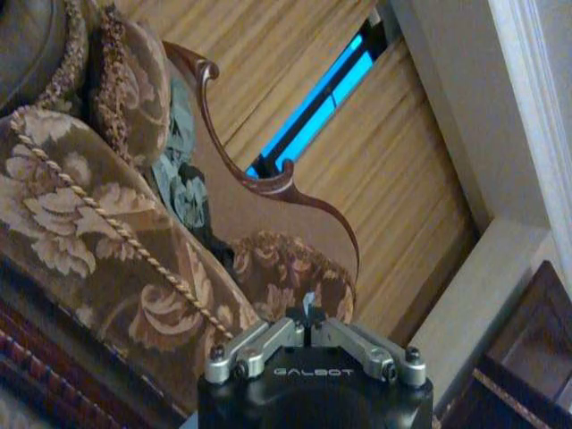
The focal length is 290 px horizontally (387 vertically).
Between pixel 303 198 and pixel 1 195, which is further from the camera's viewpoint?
pixel 303 198

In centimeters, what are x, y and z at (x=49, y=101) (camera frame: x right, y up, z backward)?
(-49.5, 18.1, -59.7)

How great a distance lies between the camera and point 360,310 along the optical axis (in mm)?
2947

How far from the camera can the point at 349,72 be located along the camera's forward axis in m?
2.553

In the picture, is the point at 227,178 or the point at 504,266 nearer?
the point at 227,178

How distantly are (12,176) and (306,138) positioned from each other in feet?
6.918

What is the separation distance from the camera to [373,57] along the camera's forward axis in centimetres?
257.0

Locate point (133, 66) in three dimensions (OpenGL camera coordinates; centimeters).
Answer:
(-36.7, 26.8, -68.2)

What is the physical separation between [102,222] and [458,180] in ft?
10.873

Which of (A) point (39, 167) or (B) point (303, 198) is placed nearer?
(A) point (39, 167)

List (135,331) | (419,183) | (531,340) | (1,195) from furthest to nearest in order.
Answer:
(419,183) → (531,340) → (135,331) → (1,195)

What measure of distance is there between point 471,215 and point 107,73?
356.7 cm

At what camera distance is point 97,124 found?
0.651 metres

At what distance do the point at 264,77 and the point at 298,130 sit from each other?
48.5cm

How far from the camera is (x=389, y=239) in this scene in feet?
9.445

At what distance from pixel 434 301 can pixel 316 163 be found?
1927 mm

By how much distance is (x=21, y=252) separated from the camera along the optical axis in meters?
0.510

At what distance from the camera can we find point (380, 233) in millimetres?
2830

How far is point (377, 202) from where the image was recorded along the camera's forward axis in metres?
2.740

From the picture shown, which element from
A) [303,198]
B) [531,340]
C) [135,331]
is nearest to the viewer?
[135,331]

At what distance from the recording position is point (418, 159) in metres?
2.823

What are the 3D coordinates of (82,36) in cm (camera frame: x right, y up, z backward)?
(-43.0, 28.4, -60.1)

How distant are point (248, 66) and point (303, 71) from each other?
413 mm
